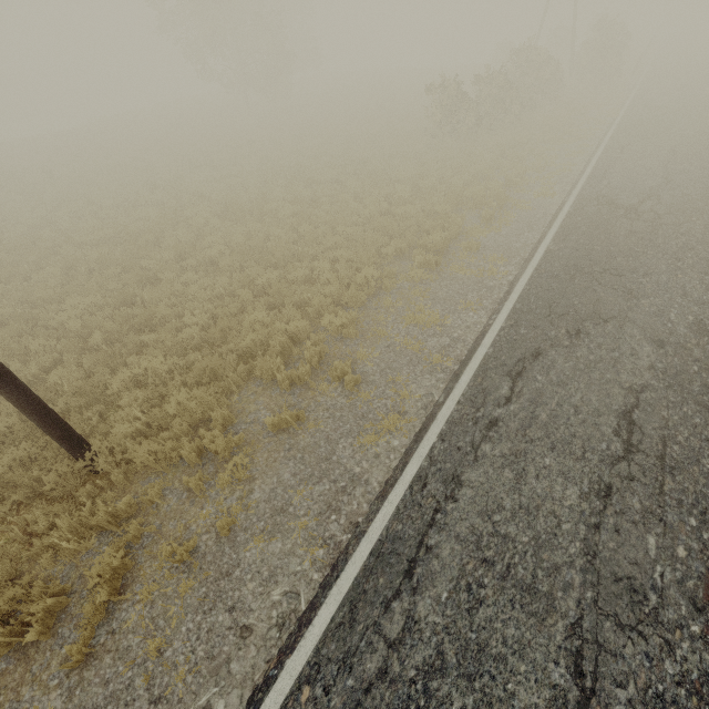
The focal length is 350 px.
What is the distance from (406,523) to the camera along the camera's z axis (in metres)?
4.69

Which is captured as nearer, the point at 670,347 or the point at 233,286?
the point at 670,347

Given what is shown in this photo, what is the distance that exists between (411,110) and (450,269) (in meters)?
22.6

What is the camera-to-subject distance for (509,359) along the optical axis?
6.65 meters

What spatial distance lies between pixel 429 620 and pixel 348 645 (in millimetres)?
913

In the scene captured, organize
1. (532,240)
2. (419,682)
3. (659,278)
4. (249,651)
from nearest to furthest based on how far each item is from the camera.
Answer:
1. (419,682)
2. (249,651)
3. (659,278)
4. (532,240)

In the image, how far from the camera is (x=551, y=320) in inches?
287

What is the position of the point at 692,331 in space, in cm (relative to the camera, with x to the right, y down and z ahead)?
(628, -42, 658)

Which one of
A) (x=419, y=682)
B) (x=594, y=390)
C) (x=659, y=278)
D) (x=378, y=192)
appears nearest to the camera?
(x=419, y=682)

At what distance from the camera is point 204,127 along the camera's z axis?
91.2 feet

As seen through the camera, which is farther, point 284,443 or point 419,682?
point 284,443

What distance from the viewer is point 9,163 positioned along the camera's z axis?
2459 cm

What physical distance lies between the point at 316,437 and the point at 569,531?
378 cm

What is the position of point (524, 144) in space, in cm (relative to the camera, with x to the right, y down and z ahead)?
(818, -1009, 1705)

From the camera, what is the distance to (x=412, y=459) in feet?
17.7

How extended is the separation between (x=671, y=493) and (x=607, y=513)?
0.92 meters

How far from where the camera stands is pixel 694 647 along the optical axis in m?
3.47

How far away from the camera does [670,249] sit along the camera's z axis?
28.5ft

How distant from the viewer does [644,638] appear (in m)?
3.55

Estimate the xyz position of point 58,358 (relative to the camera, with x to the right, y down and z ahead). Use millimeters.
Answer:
(-7053, 92, 8438)

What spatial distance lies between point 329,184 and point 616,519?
15.3 metres

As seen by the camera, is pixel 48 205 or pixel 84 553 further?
pixel 48 205
